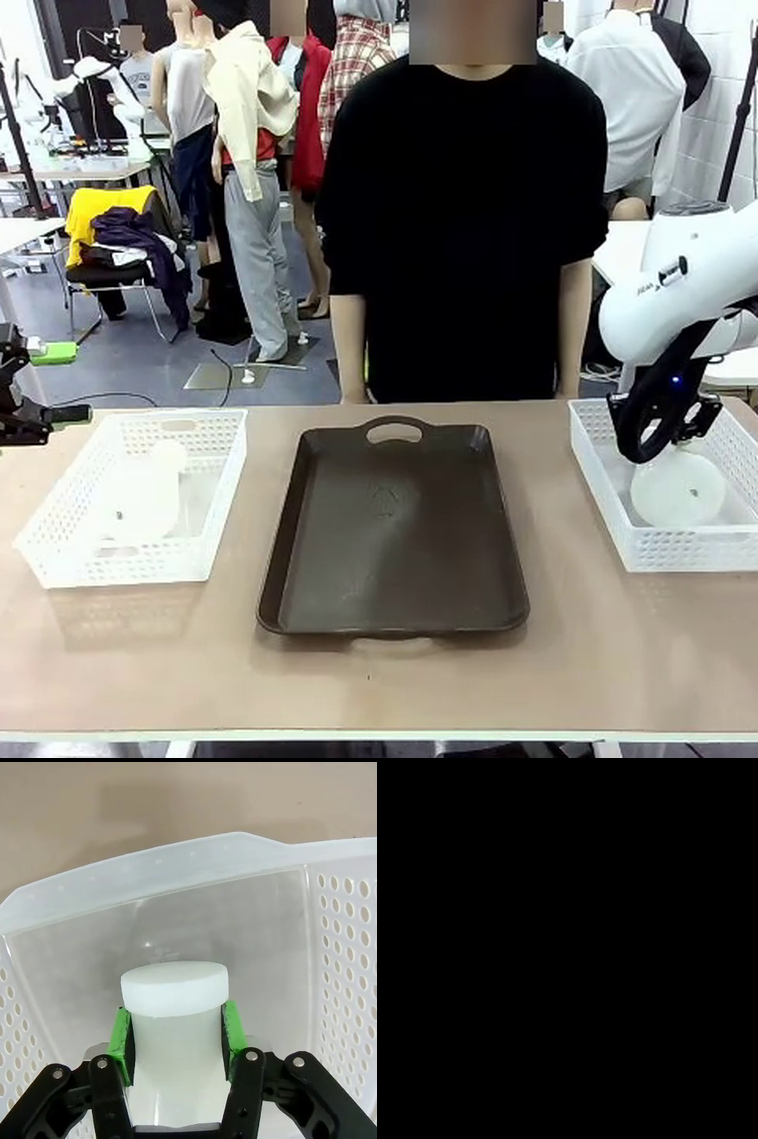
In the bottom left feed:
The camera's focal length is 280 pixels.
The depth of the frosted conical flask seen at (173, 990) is 0.121 meters.
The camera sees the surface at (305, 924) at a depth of 0.168 meters.
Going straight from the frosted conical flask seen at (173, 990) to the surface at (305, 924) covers 0.098 meters.
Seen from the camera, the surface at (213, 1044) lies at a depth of 0.133 meters.
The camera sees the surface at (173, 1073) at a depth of 0.128 meters.
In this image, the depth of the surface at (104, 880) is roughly 0.077 meters.
